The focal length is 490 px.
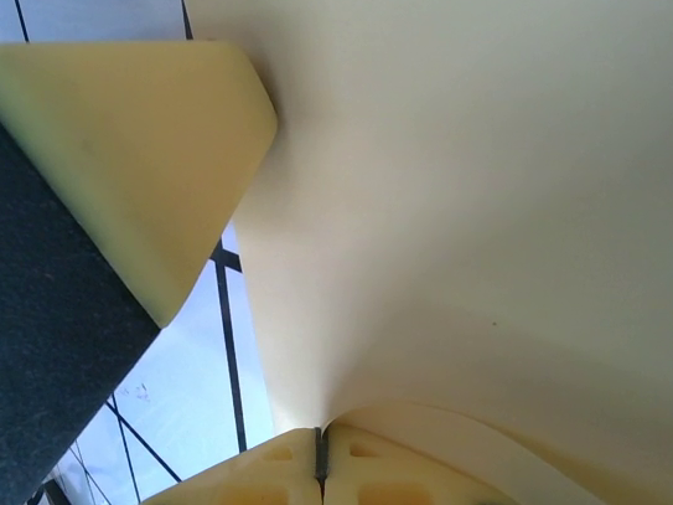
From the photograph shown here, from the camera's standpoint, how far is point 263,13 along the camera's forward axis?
7.7 cm

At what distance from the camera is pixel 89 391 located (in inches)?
2.15

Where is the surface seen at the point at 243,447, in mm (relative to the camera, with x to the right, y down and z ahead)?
(-25, 52, 126)

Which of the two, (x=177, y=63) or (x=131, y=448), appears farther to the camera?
(x=131, y=448)

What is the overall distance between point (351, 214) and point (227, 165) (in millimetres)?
20

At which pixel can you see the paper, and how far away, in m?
[475,195], 0.060 m

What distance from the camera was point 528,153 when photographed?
0.179 ft

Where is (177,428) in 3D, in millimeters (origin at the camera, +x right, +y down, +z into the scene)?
(-53, 58, 157)

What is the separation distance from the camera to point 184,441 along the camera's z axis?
0.157 meters

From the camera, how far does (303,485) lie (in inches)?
2.66

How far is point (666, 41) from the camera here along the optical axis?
1.73 inches

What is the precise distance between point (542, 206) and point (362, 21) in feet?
0.108

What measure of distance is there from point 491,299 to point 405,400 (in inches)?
0.99

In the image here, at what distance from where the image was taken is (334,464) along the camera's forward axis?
73 millimetres

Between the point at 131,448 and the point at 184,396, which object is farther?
the point at 131,448

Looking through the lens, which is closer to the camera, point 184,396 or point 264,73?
point 264,73

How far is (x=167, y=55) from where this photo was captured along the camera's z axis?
0.062 metres

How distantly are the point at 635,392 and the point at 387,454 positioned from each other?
3.7 cm
